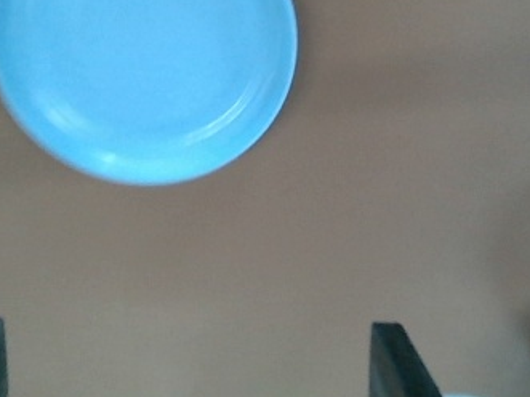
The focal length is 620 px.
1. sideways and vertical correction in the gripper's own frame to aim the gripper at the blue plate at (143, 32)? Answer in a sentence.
Go 4.7 cm left and 8.2 cm up.
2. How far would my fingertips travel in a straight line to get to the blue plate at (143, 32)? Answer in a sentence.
The blue plate at (143, 32) is 27.8 cm away.
